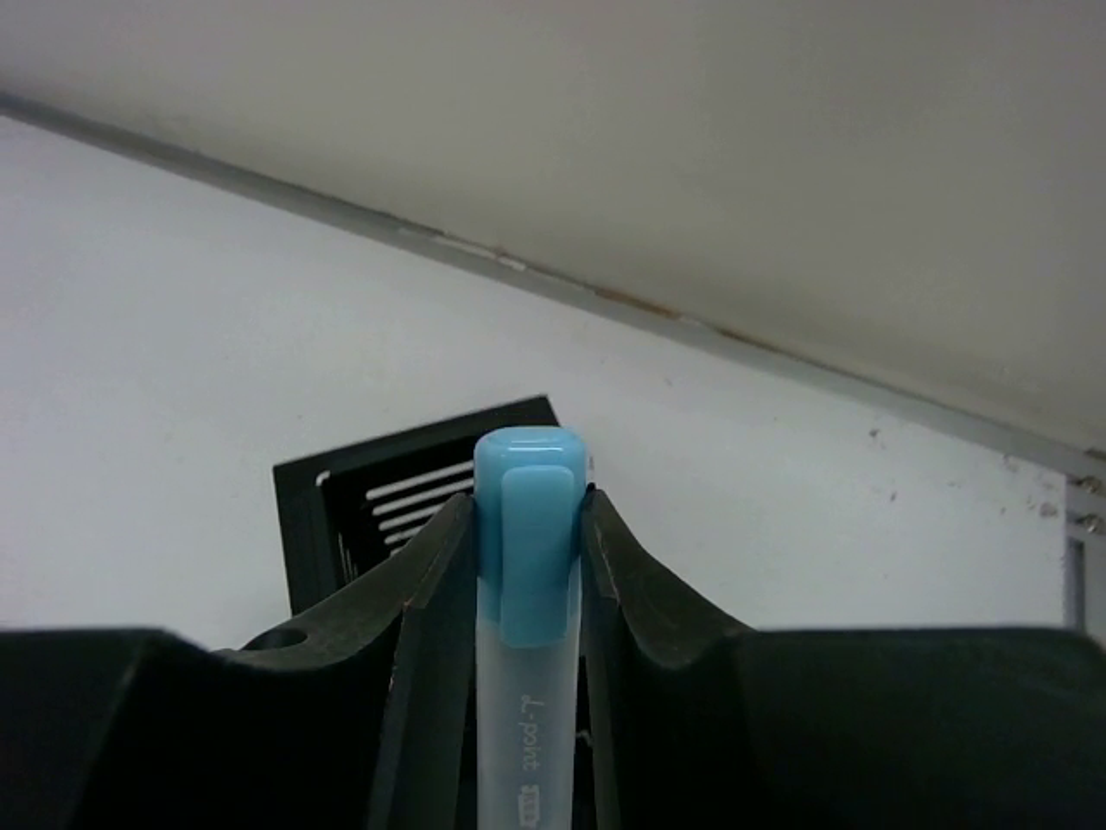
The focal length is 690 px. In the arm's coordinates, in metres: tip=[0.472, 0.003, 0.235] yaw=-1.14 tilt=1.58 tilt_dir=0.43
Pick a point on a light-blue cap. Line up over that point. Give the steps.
Light-blue cap: pixel (533, 554)
Going straight down, the gripper lands at: (532, 508)
Gap right in the image ≈ 0.001 m
Gap up in the image ≈ -0.013 m
Image right, in the arm's axes = (cos(yaw), sin(yaw)) = (cos(-1.14), sin(-1.14)) = (0.418, -0.909)
Image up, in the arm's axes = (-sin(yaw), cos(yaw)) = (0.909, 0.418)
Move = gap right × image right + gap up × image up = 0.001 × (0.418, -0.909) + (-0.013) × (0.909, 0.418) = (-0.011, -0.006) m
New position = tip + move = (0.472, 0.003) + (-0.011, -0.006) = (0.461, -0.003) m
Distance to move = √((-0.011)² + (-0.006)²) = 0.013 m
Already lined up (within 0.02 m)? 0.013 < 0.02, so yes
